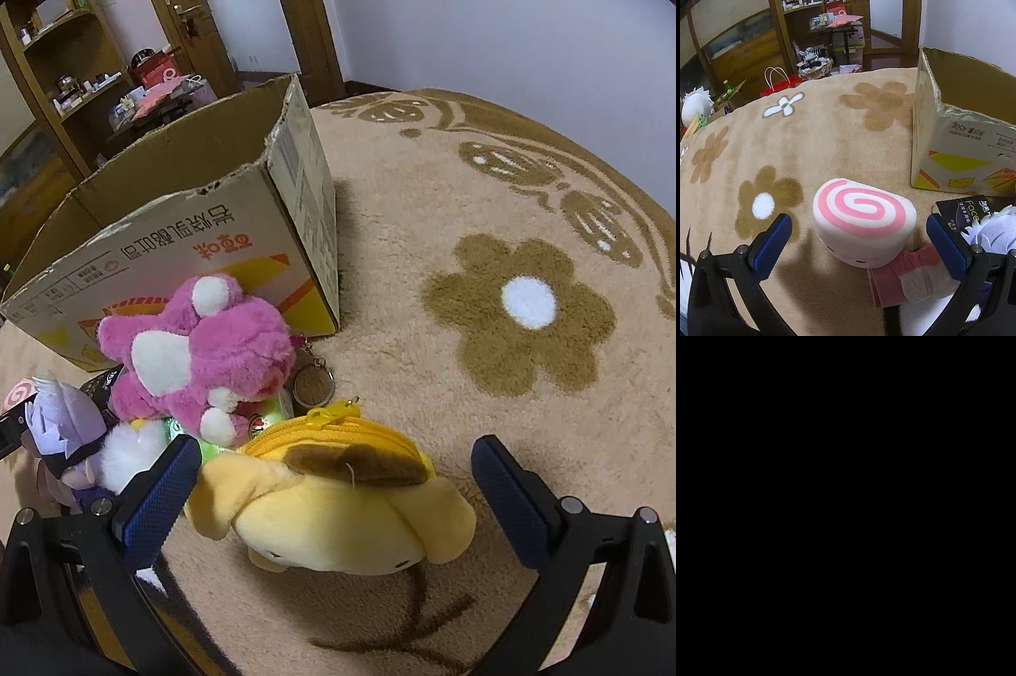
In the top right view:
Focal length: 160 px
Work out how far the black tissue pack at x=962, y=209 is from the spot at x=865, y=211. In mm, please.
97 mm
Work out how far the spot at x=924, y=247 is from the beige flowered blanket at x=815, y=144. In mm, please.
184 mm
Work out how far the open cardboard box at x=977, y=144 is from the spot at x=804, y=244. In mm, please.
179 mm
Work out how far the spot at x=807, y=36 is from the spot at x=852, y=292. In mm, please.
1528 mm
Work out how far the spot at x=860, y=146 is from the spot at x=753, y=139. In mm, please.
196 mm
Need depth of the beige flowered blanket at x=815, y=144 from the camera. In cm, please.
21.8 cm
